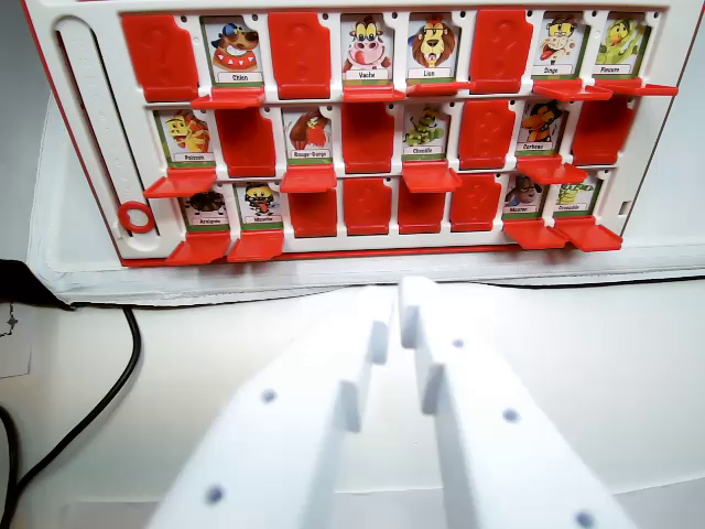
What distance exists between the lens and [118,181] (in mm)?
207

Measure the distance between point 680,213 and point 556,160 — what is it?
4.51 inches

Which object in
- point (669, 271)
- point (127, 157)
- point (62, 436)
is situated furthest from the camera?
point (669, 271)

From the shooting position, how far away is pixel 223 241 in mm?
224

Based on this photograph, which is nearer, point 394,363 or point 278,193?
point 278,193

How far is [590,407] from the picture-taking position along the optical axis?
9.55 inches

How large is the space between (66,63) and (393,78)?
0.505ft

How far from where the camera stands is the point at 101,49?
0.174 meters

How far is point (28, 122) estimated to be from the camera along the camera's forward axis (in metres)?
0.249

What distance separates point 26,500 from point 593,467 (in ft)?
1.108

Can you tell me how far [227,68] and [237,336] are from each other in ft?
0.512

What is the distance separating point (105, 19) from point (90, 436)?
0.743 ft

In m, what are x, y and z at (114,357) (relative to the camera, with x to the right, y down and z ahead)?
(-0.149, 0.067, 0.238)

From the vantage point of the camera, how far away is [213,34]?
6.98 inches

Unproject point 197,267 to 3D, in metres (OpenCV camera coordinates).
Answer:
(-0.098, 0.011, 0.241)

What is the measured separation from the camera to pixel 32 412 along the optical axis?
228mm

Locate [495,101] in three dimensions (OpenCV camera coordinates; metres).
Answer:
(0.073, -0.077, 0.197)

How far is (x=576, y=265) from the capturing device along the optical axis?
0.253 meters

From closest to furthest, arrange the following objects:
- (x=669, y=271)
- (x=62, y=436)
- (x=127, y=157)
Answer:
(x=127, y=157) → (x=62, y=436) → (x=669, y=271)

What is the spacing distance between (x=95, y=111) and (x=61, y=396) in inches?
6.72

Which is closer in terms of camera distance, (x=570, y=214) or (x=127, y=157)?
(x=127, y=157)

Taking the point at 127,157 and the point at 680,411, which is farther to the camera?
the point at 680,411

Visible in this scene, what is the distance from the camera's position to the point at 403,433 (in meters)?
0.240
